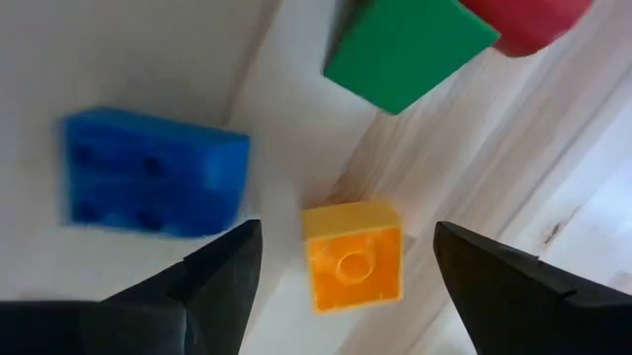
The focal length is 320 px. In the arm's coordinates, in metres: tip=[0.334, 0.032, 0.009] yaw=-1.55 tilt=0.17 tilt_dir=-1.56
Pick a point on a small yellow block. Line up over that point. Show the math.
Small yellow block: pixel (351, 261)
Going straight down, the gripper lands at: (354, 233)
Gap right in the image ≈ -0.003 m
Gap up in the image ≈ -0.006 m
Image right, in the arm's axes = (cos(yaw), sin(yaw)) = (cos(-1.55), sin(-1.55)) = (0.021, -1.000)
Image up, in the arm's axes = (-sin(yaw), cos(yaw)) = (1.000, 0.021)
Move = gap right × image right + gap up × image up = -0.003 × (0.021, -1.000) + (-0.006) × (1.000, 0.021) = (-0.006, 0.003) m
Goal = tip + move = (0.334, 0.032) + (-0.006, 0.003) = (0.328, 0.035) m
Distance to move = √((-0.006)² + 0.003²) = 0.007 m
Lined up before the move (within 0.02 m)? 0.007 < 0.02, so yes
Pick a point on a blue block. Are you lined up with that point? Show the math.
Blue block: pixel (148, 182)
Going straight down, the gripper lands at: (354, 233)
Gap right in the image ≈ -0.059 m
Gap up in the image ≈ 0.025 m
Image right, in the arm's axes = (cos(yaw), sin(yaw)) = (cos(-1.55), sin(-1.55)) = (0.021, -1.000)
Image up, in the arm's axes = (-sin(yaw), cos(yaw)) = (1.000, 0.021)
Move = gap right × image right + gap up × image up = -0.059 × (0.021, -1.000) + 0.025 × (1.000, 0.021) = (0.024, 0.060) m
Goal = tip + move = (0.334, 0.032) + (0.024, 0.060) = (0.358, 0.092) m
Distance to move = √(0.024² + 0.060²) = 0.065 m
Lined up (within 0.02 m)? 0.065 ≥ 0.02, so no
